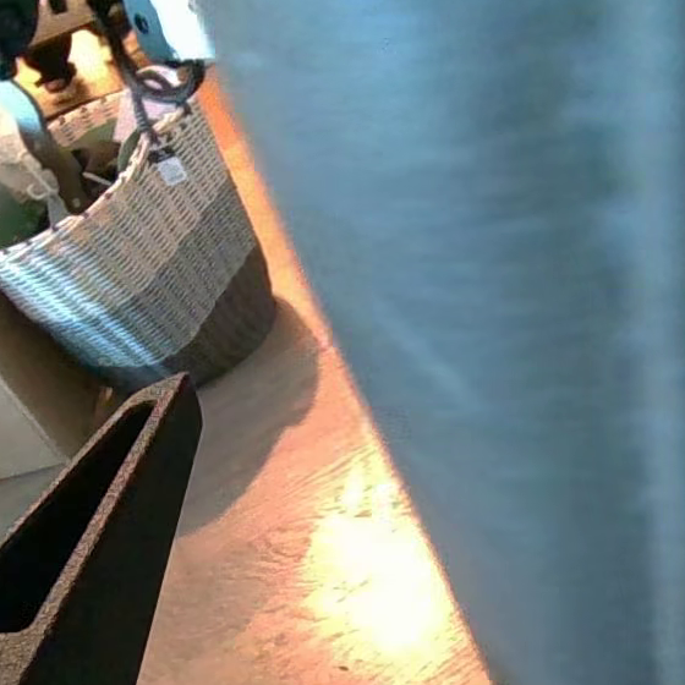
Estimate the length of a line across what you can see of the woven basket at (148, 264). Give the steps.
Real size ≈ 36.9 cm
Edge pixels: (35, 320), (247, 217)
Apparent size = √((247 - 35)² + (320 - 217)²) = 236 px
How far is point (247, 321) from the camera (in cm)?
130.3
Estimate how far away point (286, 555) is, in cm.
100.2
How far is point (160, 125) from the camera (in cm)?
108.5
